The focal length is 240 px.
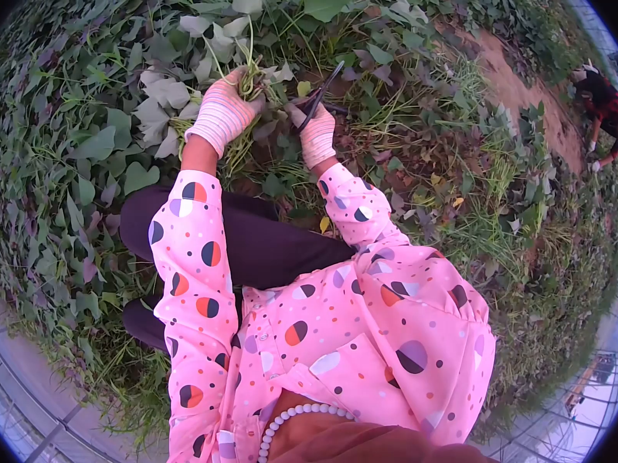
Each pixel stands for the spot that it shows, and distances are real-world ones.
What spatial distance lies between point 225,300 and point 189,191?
0.146 m

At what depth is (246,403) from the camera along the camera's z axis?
0.192 m

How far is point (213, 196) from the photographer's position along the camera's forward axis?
275 mm

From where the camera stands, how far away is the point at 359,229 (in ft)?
1.389

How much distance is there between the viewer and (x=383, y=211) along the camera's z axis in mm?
422

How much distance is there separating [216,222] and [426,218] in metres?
0.563

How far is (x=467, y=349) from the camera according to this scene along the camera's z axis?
13.3 cm

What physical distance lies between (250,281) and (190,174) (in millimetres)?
279

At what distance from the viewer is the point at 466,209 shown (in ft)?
2.440

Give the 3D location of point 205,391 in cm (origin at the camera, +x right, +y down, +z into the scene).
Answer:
(-11.4, 18.0, 20.2)

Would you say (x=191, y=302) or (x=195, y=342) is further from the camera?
(x=191, y=302)

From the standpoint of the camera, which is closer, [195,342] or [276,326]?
[195,342]

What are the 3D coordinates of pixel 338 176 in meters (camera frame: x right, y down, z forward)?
(0.053, -0.099, 0.419)

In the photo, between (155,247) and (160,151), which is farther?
(160,151)

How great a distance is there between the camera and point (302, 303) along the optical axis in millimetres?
286

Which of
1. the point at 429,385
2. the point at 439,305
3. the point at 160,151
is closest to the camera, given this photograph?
the point at 429,385

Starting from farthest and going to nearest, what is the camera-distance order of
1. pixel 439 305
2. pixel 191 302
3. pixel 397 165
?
pixel 397 165, pixel 191 302, pixel 439 305

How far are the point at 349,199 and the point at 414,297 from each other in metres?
0.256

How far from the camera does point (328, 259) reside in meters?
0.449

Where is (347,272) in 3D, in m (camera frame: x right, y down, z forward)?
(0.045, 0.047, 0.271)

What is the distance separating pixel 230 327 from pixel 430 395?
250 mm

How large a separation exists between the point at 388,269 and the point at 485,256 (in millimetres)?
872

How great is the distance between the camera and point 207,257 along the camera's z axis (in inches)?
10.75
